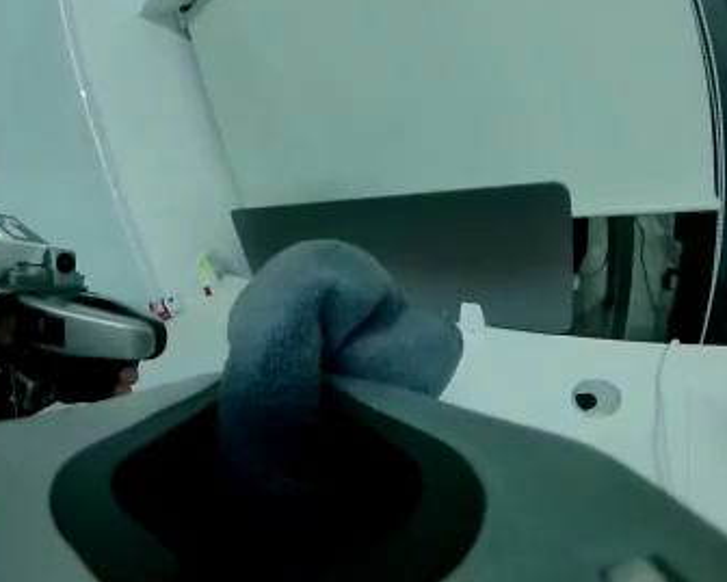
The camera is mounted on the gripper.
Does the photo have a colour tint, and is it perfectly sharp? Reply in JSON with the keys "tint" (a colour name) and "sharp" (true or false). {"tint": "green", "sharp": false}
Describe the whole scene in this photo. A bunched blue-grey cloth sits at the dark opening of the gripper in the foreground. Behind it are a white surface with a round hole and a dark, flat panel with rounded corners, set against pale walls. Dark and silvery mechanical equipment is visible at the left.
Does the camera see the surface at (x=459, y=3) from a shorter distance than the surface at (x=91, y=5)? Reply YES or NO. YES
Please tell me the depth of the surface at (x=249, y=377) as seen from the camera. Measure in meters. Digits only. 0.088
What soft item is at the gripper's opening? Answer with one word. Cloth
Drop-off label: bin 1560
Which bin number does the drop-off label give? The drop-off label gives bin 1560.
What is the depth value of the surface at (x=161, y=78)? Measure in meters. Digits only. 0.753
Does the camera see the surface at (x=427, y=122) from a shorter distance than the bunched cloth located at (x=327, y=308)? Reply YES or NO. NO
